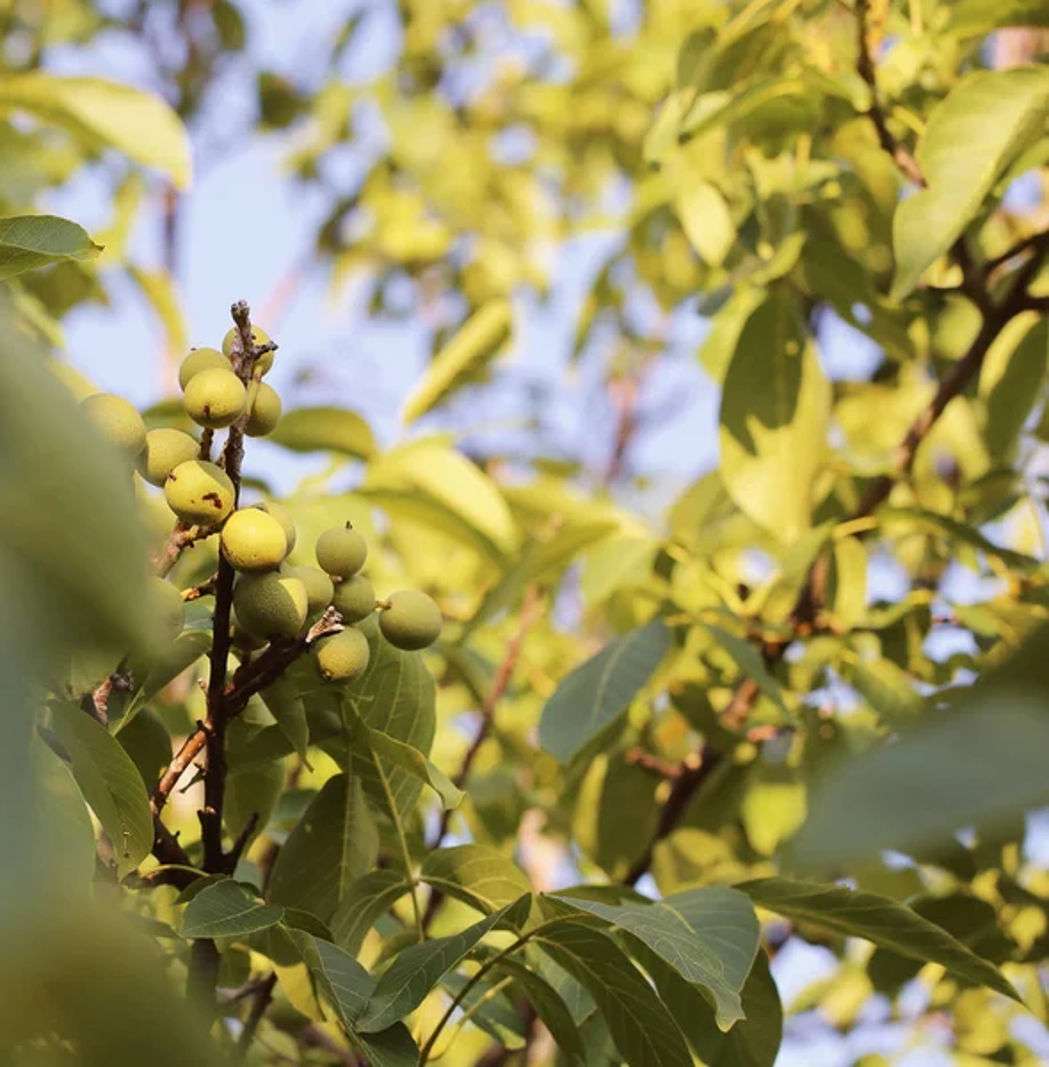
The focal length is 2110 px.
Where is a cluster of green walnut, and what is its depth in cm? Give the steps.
Location: (260, 523)
Opposite edges: (114, 395), (367, 665)
Span in pixels = sqrt((367 - 114)**2 + (665 - 395)**2) = 370 px
Real span ~ 20.3 cm
Distance from the camera = focal length * real span / span in pixels = 2110 * 20.3 / 370 = 115.8 cm
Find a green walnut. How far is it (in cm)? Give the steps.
Location: (200, 493)
Opposite edges: (168, 475), (230, 511)
Span in pixels = sqrt((230 - 168)**2 + (511 - 475)**2) = 72 px
Real span ~ 3.9 cm
Distance from the camera = focal length * real span / span in pixels = 2110 * 3.9 / 72 = 114.3 cm
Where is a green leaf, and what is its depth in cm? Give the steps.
Location: (875, 927)
Opposite edges: (740, 884), (1017, 994)
Span in pixels = sqrt((1017 - 740)**2 + (994 - 884)**2) = 298 px
Real span ~ 18.1 cm
Distance from the camera = focal length * real span / span in pixels = 2110 * 18.1 / 298 = 128.2 cm
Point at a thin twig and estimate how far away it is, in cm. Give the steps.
Location: (256, 1014)
Opposite edges: (239, 1058), (274, 971)
Span in pixels = sqrt((274 - 239)**2 + (1058 - 971)**2) = 94 px
Real span ~ 6.1 cm
Distance from the camera = focal length * real span / span in pixels = 2110 * 6.1 / 94 = 136.9 cm
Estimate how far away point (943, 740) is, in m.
0.726
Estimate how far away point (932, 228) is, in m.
1.560
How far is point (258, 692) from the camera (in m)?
1.232
